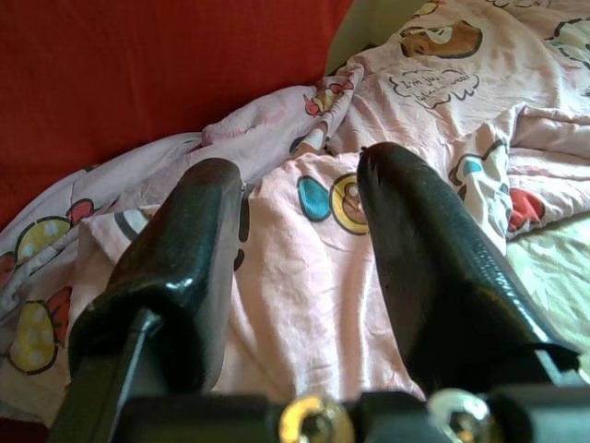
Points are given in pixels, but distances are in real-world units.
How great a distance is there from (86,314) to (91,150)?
0.446 metres

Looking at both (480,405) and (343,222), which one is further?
(343,222)

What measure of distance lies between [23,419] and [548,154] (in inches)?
29.07

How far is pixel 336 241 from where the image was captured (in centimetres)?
37.6

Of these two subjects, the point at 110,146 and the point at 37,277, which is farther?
the point at 110,146

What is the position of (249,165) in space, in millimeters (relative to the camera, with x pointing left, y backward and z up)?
(53, -459, 65)

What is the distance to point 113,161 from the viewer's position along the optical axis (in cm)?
46.9

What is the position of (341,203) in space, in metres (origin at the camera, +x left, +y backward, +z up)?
(-0.053, -0.396, 0.015)

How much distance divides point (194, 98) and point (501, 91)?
532 millimetres

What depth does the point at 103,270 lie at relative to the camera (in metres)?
0.351

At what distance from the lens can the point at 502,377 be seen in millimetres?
65

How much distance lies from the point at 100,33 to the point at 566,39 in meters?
0.908

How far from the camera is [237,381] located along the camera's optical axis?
1.051 ft

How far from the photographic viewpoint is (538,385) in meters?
0.060

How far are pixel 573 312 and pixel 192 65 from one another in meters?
0.510

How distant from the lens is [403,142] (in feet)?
1.801

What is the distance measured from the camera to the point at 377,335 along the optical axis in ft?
1.118

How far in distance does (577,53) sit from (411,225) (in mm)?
941

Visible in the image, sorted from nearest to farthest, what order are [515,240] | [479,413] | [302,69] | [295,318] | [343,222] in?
[479,413] < [295,318] < [343,222] < [515,240] < [302,69]

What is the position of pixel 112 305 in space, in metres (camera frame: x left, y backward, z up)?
(0.030, -0.062, -0.015)

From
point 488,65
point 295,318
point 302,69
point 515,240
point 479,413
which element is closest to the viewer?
point 479,413

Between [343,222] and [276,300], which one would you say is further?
[343,222]

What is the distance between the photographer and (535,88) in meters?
0.652
